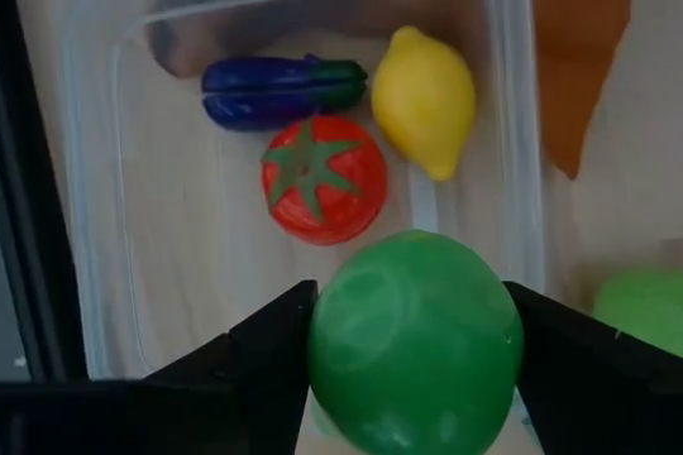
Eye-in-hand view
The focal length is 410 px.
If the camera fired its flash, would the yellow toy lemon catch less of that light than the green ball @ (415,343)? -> yes
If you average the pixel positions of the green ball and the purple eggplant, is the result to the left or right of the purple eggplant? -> right
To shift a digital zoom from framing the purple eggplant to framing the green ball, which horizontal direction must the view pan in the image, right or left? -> right
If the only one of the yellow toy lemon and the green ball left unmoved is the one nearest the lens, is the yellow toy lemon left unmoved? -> no
